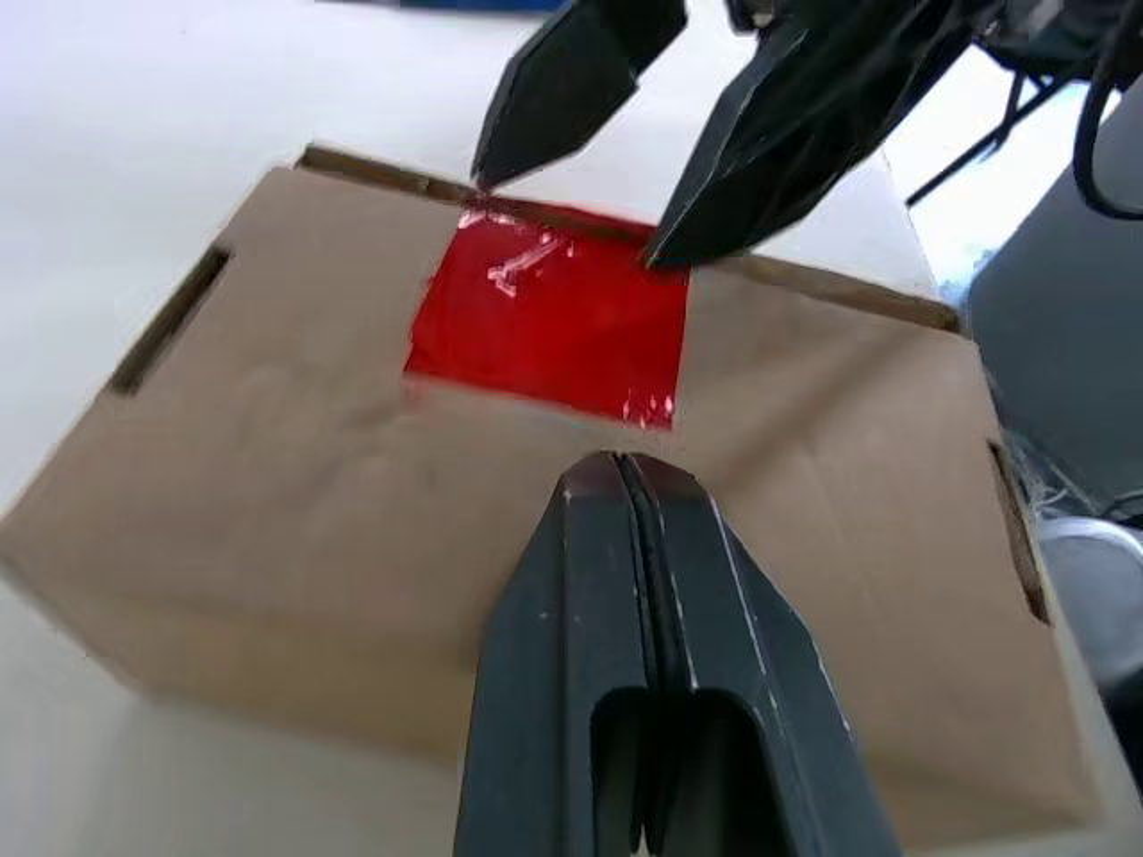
**For my lab report, what is the width of the red tape? Reply in plain English.**
To grasp the red tape, the gripper must open about 0.045 metres.

**What's the camera's distance to the box? Reply in plain English.**
The range from the camera to the box is 0.091 metres.

**Now find how far the red tape at (545, 313) is from the box at (275, 527). Reply in plain English.**
A straight line from the box at (275, 527) to the red tape at (545, 313) would be 0.057 metres long.

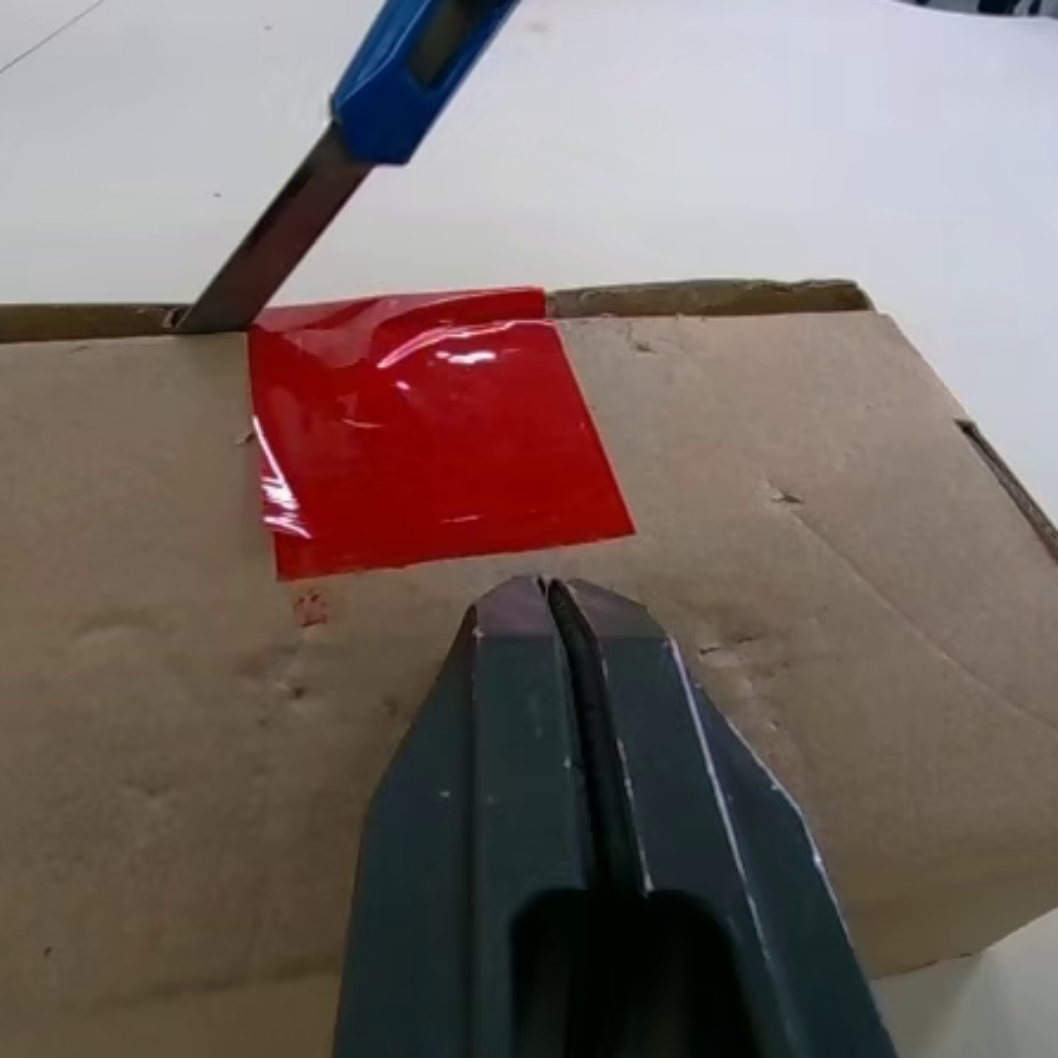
**What's the camera's distance to the blue cutter? Reply in plain English.**
The range from the camera to the blue cutter is 0.102 metres.

**Now find how far the red tape at (425, 430) is from the box at (131, 755). Reply in plain English.**
A straight line from the box at (131, 755) to the red tape at (425, 430) would be 0.055 metres long.

